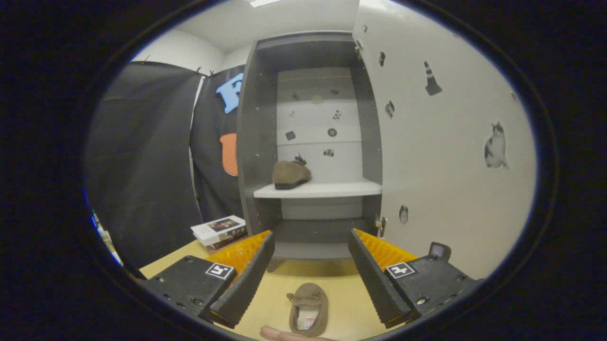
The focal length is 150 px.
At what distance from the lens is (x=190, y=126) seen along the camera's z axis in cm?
75.6

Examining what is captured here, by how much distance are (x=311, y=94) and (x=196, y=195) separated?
95.8 cm

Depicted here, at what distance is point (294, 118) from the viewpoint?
21.40 inches

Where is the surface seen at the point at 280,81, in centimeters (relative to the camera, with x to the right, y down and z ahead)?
(-11.4, -43.9, 53.0)

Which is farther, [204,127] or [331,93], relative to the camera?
[204,127]

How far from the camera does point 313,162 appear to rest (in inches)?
22.10

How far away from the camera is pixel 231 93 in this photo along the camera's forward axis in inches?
30.55

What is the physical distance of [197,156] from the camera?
769 millimetres

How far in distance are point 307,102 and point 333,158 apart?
26.8 centimetres

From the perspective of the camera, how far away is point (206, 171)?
2.547 ft

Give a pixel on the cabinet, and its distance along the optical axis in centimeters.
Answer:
(308, 142), 55.2 centimeters

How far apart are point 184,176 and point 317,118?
875mm

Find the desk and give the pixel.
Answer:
(280, 298)

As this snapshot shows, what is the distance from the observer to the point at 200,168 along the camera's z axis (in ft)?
2.535

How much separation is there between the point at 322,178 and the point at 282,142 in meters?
0.216

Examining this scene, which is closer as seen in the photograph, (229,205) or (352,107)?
(352,107)

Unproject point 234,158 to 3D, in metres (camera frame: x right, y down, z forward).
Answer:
(-0.416, -0.085, 0.787)

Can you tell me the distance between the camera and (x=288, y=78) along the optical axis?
0.527 metres

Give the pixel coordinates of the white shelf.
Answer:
(327,190)

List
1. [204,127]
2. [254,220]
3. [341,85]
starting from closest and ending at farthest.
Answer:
[254,220], [341,85], [204,127]
